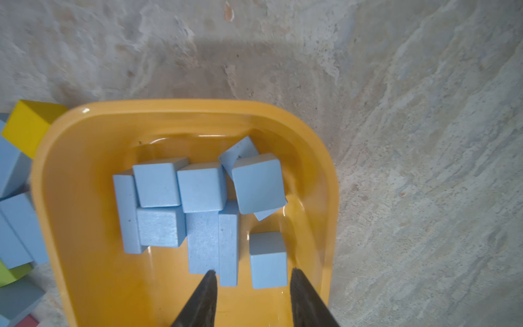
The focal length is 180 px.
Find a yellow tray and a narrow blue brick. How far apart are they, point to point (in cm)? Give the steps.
Yellow tray: pixel (118, 288), depth ≈ 15.0 cm
Narrow blue brick: pixel (124, 178), depth ≈ 13.2 cm
Offset across the image ≈ 8.6 cm
Depth offset = 15.0 − 13.2 = 1.8 cm
Straight-line distance = √(offset across the image² + depth offset²) = √(8.6² + 1.8²) = 8.8 cm
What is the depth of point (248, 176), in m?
0.11
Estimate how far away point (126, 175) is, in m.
0.13
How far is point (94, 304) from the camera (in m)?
0.13
